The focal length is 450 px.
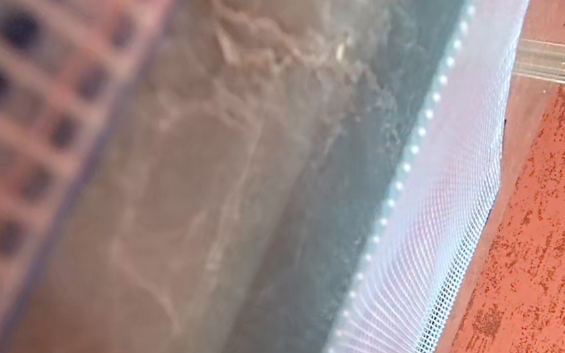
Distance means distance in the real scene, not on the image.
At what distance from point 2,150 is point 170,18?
0.018 m

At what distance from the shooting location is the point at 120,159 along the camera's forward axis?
3.9 cm

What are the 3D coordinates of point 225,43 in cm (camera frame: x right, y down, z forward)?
(-0.6, -1.2, 4.8)

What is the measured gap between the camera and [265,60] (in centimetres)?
5.4

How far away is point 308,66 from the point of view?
63mm

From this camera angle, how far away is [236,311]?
0.206 feet

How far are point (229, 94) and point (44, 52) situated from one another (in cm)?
2.1

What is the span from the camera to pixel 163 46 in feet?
0.133

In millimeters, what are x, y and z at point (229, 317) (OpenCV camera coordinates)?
(-8, 19, 62)

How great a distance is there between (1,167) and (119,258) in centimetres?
1.4

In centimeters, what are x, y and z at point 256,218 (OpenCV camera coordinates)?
(-0.4, 0.6, 6.1)

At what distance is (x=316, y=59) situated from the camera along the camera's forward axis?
6.5cm

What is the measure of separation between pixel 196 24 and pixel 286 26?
1.6 cm

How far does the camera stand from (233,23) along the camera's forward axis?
4.8 centimetres

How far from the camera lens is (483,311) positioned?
1.983 feet

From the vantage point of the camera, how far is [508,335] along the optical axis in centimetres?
58.6

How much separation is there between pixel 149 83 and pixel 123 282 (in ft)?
0.058
